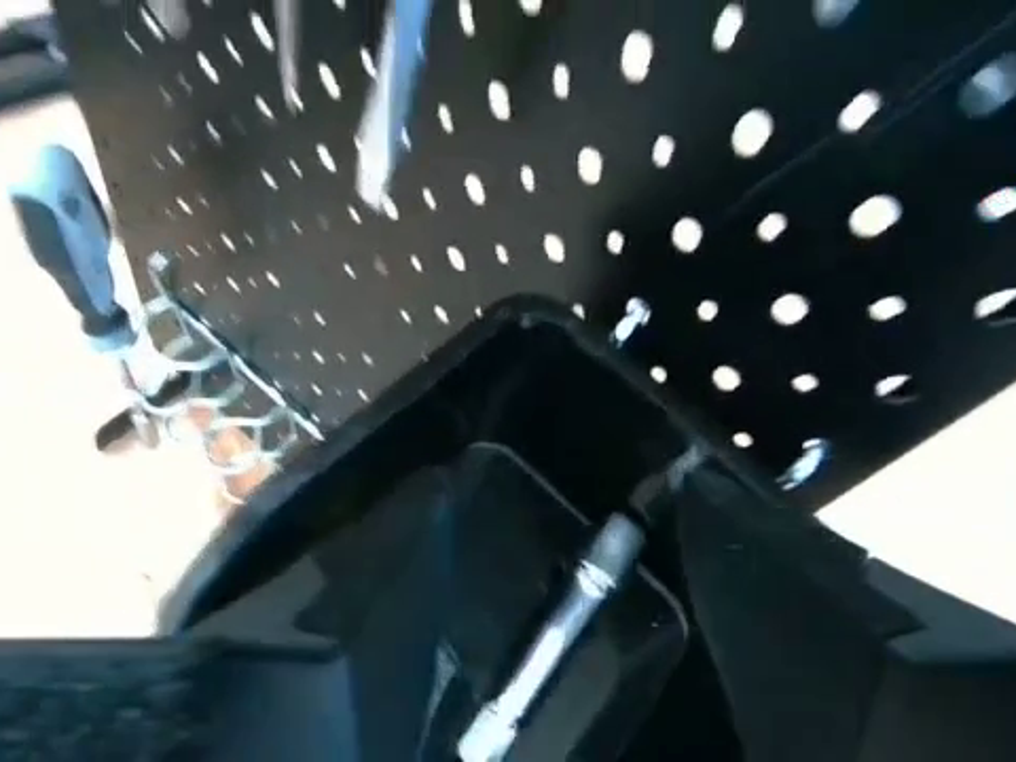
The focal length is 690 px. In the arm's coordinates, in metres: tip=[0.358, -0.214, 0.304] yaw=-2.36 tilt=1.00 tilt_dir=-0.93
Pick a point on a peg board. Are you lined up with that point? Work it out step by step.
Peg board: at (862, 178)
Where the gripper would land if it went straight down: (397, 759)
Error right in the picture ≈ 0.039 m
Error up in the picture ≈ 0.044 m
Picture right, in the arm's axes = (cos(yaw), sin(yaw)) = (cos(-2.36), sin(-2.36)) = (-0.710, -0.704)
Picture up, in the arm's axes = (-sin(yaw), cos(yaw)) = (0.704, -0.710)
Move = error right × picture right + error up × picture up = 0.039 × (-0.710, -0.704) + 0.044 × (0.704, -0.710) = (0.003, -0.059) m
Goal = tip + move = (0.358, -0.214) + (0.003, -0.059) = (0.361, -0.273) m
Length of the move = √(0.003² + (-0.059)²) = 0.059 m
Lined up (within 0.02 m)? 0.059 ≥ 0.02, so no
